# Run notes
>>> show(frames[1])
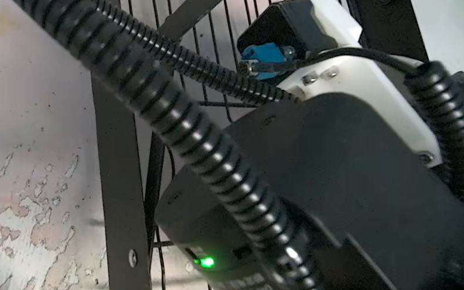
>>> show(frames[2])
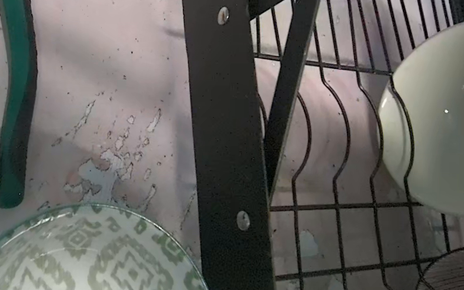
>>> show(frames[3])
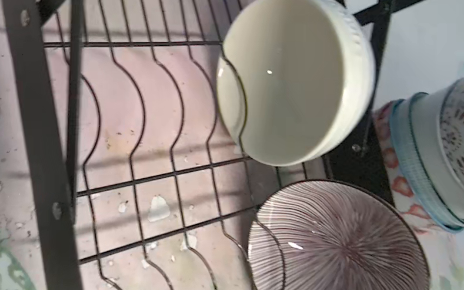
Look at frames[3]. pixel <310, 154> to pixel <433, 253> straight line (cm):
36
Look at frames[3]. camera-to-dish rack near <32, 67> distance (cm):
18
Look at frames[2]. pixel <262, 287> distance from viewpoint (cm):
18
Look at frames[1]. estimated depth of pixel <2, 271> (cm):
20
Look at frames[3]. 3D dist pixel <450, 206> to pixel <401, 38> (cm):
31
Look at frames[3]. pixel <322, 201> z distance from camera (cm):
34
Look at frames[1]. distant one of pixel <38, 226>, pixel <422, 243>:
pixel <38, 226>
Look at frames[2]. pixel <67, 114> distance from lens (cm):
20
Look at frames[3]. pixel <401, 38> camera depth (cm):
63
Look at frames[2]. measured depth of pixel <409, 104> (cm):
35
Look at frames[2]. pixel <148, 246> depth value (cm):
18
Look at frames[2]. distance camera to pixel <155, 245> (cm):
17
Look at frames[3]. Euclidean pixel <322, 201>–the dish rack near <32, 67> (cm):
24
